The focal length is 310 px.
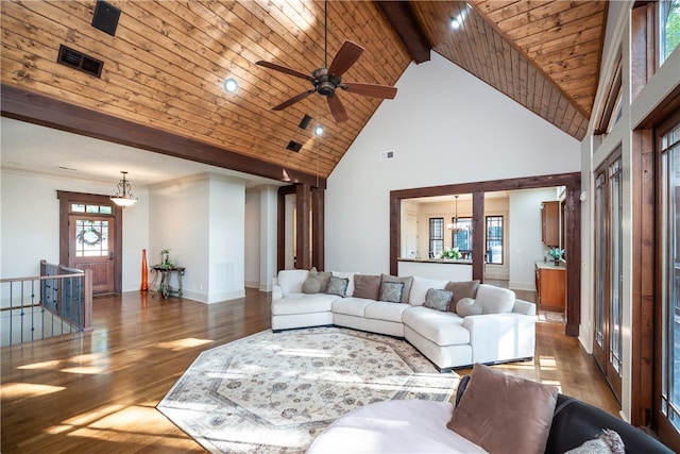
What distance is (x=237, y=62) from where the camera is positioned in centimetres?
423

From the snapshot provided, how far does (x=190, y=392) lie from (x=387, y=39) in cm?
598

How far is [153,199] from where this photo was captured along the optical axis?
8539 mm

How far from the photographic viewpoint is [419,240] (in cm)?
1171

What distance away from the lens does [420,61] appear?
627cm

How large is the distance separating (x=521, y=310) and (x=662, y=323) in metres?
1.84

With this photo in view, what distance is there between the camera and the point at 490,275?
10.0 m

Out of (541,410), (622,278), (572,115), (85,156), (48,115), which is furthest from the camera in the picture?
(85,156)

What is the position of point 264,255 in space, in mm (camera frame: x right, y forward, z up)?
(-2095, 8469, -791)

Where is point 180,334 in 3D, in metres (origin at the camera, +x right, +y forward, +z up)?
(-2.44, 4.68, -1.64)

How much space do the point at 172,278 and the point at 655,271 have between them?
8.60m

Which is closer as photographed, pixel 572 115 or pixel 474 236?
pixel 572 115

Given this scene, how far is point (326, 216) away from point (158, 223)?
15.1 ft

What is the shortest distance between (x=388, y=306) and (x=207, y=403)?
2700 millimetres

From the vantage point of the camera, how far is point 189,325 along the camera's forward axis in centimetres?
512

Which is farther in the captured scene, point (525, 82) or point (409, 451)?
point (525, 82)

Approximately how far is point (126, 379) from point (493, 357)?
4079mm

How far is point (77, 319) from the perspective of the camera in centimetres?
532

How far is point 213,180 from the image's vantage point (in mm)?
6984

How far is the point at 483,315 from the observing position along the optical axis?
12.4 ft

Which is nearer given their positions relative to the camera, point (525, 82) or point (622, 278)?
point (622, 278)

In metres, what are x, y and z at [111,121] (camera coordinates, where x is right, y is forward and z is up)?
(-2.87, 3.85, 1.32)

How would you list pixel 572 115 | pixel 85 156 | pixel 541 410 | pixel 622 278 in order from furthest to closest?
1. pixel 85 156
2. pixel 572 115
3. pixel 622 278
4. pixel 541 410
